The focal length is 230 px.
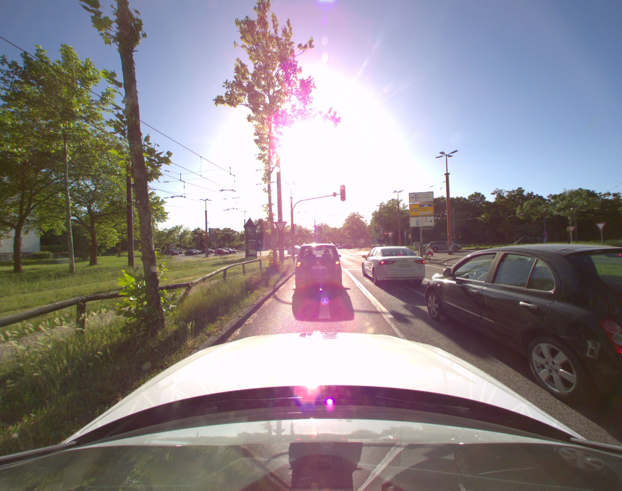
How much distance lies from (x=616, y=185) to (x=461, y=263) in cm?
4716

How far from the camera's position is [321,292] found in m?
7.76

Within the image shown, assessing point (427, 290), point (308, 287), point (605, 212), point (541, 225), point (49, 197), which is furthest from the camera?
point (541, 225)

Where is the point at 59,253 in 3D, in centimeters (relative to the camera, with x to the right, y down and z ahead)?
(-4278, 160, 3892)

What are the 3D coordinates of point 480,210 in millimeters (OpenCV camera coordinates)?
(41758, -8490, 59013)

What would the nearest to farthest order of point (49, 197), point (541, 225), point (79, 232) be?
point (49, 197)
point (79, 232)
point (541, 225)

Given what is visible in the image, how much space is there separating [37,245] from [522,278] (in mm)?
62522

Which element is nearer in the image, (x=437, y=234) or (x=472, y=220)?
(x=472, y=220)

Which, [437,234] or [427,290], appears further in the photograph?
[437,234]

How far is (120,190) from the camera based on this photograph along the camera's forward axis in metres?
23.6

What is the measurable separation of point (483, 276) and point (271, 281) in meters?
7.02

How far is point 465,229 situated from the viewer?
64.8 meters

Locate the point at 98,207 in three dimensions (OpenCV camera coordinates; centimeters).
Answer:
(-2409, -396, 2585)

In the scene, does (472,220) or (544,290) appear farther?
(472,220)

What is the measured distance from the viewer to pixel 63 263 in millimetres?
31575

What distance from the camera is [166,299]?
13.0 ft

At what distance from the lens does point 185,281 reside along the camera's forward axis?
4.58 metres

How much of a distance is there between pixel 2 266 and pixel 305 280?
38.4 metres

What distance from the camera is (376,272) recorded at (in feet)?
28.6

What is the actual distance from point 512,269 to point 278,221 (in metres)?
12.8

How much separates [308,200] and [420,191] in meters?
11.6

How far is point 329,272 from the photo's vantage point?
8.07 meters

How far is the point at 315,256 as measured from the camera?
9980 mm
